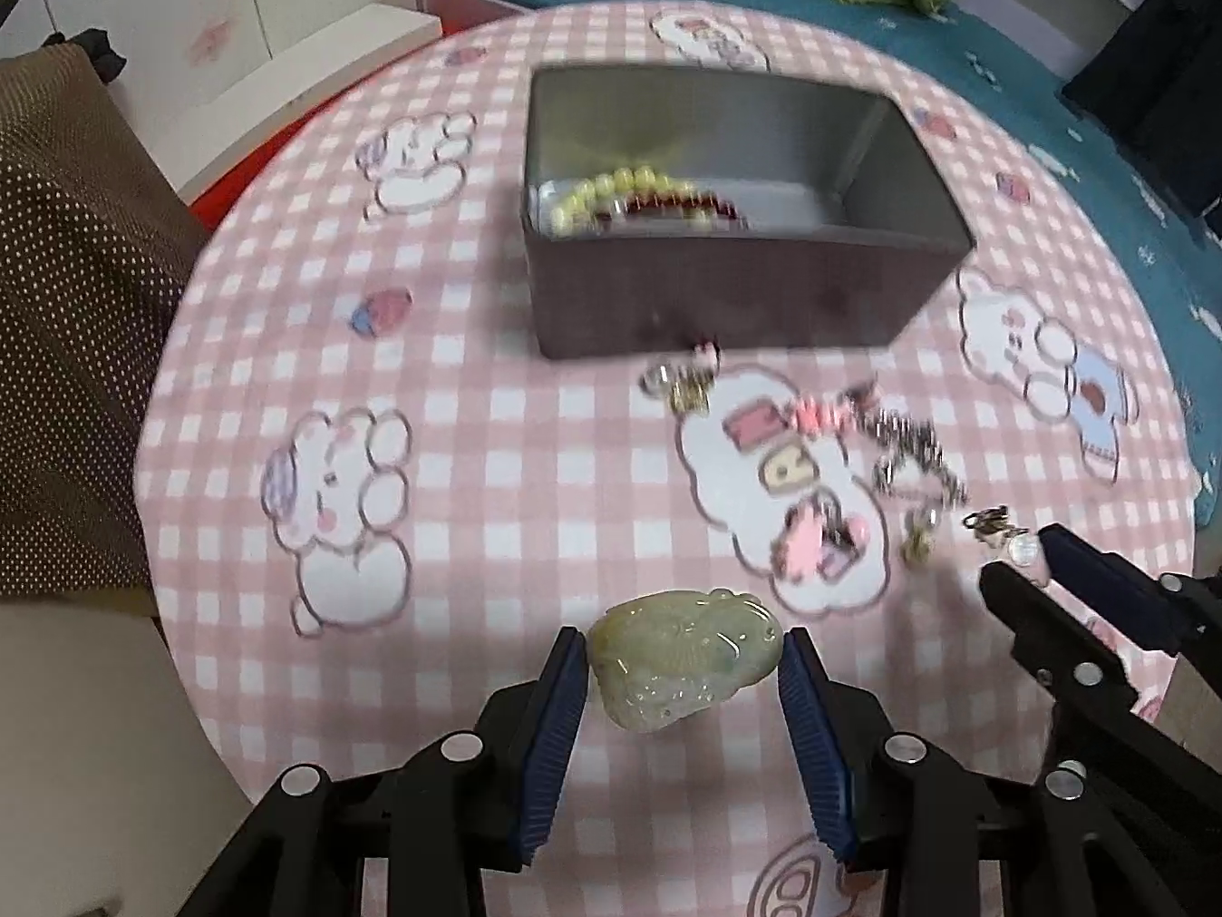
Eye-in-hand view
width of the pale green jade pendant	27 millimetres
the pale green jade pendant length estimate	40 millimetres
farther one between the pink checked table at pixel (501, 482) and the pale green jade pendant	the pink checked table
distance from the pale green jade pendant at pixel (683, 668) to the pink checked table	97 millimetres
